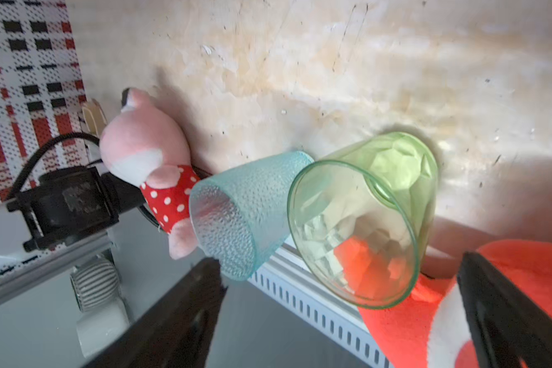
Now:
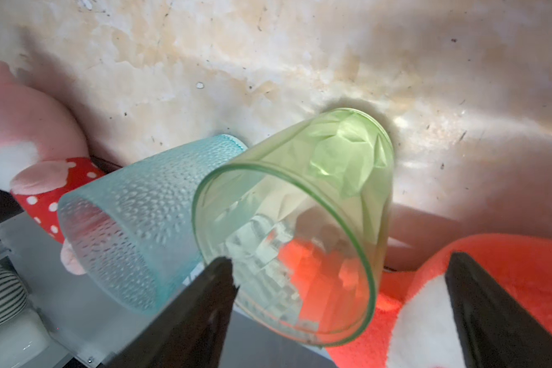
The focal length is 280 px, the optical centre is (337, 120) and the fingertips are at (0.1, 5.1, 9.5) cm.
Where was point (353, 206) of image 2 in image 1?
[402, 197]
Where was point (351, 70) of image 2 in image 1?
[404, 103]
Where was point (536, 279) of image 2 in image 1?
[551, 268]
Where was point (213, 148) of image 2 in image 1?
[292, 160]
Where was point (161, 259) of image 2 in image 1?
[260, 235]
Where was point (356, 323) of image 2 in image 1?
[400, 293]
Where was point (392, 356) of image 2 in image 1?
[432, 337]
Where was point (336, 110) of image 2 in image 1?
[391, 133]
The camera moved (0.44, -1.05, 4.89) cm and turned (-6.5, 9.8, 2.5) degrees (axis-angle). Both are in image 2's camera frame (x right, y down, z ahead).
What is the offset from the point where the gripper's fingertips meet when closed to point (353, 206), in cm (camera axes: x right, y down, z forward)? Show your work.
Match in image 1: (402, 197)
Lens distortion: small
Without the rotation = (402, 197) rotated by (6.5, -9.8, -2.5) degrees = (354, 160)
Shift in y = 160 - 206 = -46 px
Pixels from centre = 160 - 120 = 40 px
Depth = (focal length * move down - pixels from centre * move ahead) / shift = (280 * (-1.05) - 40 * 4.89) / (-46) = (-294 - 195.6) / (-46) = -489.6 / (-46) = 10.6 cm
Right of the camera ~ 0.6 cm
Down from the camera ~ 3.0 cm
Offset = (right, down, depth) - fingertips = (0.6, 3.0, 10.6) - (0.1, 5.1, 9.5) = (0.5, -2.1, 1.1) cm
Between the fingers? no
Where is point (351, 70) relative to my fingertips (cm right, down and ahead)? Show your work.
Match in image 1: (404, 103)
Lens distortion: small
Without the rotation = (404, 103) rotated by (6.5, -9.8, -2.5) degrees = (354, 70)
Shift in x = 354 - 351 = 3 px, too small to triangulate
Depth by eye ~ 17.0 cm
Right of the camera ~ 0.8 cm
Down from the camera ~ -2.8 cm
Offset = (right, down, depth) - fingertips = (0.8, -2.8, 17.0) - (0.1, 5.1, 9.5) = (0.7, -7.9, 7.5) cm
Between the fingers? no
